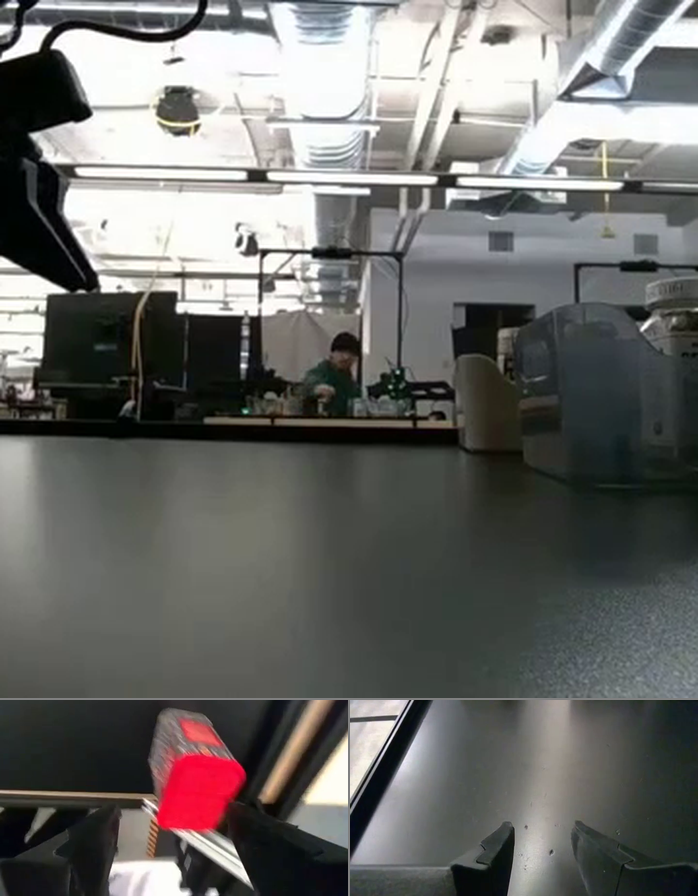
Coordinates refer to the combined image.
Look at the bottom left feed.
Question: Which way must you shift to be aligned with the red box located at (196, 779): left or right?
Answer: right

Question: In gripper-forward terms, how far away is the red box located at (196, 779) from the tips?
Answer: 3.1 cm

